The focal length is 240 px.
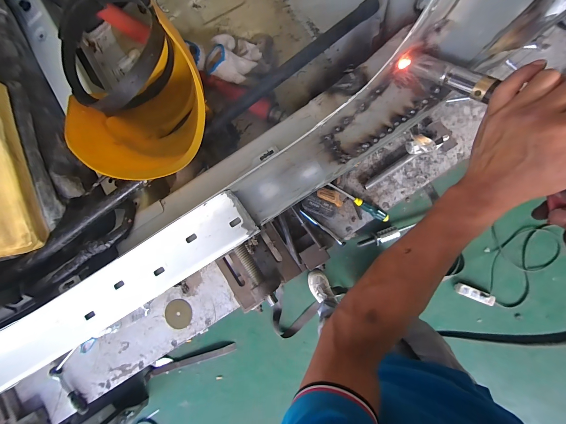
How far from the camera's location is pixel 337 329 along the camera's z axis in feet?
0.939

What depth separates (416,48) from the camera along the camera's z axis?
0.995 feet

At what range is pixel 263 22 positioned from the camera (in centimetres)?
52.9

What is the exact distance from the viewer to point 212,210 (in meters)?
0.409

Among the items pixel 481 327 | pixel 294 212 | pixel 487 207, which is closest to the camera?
pixel 487 207

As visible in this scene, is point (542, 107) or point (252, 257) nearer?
point (542, 107)

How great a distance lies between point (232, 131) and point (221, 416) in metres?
1.716

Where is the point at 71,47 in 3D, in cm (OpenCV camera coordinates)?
(-38.9, -30.2, 44.8)

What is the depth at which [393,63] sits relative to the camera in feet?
1.004

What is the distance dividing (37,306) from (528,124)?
0.702 metres

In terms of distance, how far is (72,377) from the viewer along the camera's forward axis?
98.2 centimetres

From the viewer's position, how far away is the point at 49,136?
1.557 feet

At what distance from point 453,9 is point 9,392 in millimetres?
1809

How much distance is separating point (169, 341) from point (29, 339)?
0.557m

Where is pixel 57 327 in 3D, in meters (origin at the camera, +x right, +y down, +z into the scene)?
(-0.409, 0.210, 0.442)

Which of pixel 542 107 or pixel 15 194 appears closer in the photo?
pixel 542 107

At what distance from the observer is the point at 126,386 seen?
60.95 inches

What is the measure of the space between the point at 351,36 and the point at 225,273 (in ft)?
1.988

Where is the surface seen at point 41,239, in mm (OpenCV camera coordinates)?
(-423, 48, 425)

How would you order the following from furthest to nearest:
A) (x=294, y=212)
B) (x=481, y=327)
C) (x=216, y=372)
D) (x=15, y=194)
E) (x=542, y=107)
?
(x=216, y=372) → (x=481, y=327) → (x=294, y=212) → (x=15, y=194) → (x=542, y=107)

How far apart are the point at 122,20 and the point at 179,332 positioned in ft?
3.166

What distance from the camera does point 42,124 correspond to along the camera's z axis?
46.9 cm

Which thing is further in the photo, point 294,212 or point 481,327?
point 481,327
